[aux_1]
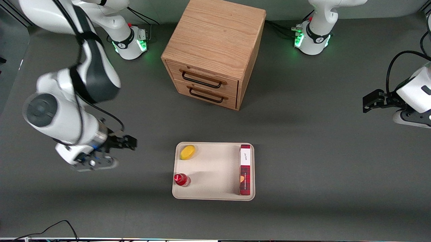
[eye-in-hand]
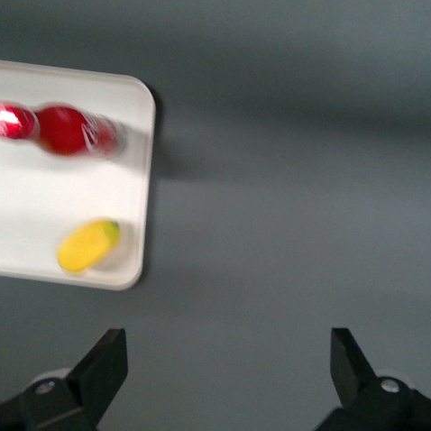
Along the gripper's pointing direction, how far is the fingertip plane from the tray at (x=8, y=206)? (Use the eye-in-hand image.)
I'd say 297 mm.
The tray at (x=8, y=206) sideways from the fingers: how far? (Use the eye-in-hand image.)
About 302 mm left.
